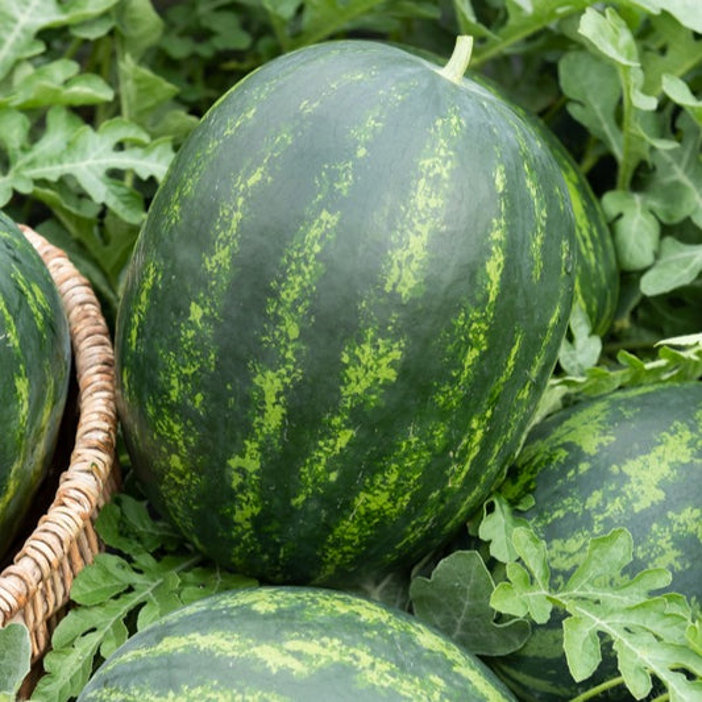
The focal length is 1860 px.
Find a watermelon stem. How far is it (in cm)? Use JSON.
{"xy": [459, 59], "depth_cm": 98.8}
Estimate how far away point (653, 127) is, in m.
1.281
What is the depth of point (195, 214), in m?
0.959
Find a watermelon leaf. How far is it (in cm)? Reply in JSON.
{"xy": [466, 606], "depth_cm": 102.1}
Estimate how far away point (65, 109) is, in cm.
122.9
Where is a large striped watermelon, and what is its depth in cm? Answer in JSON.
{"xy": [341, 314], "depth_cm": 92.9}
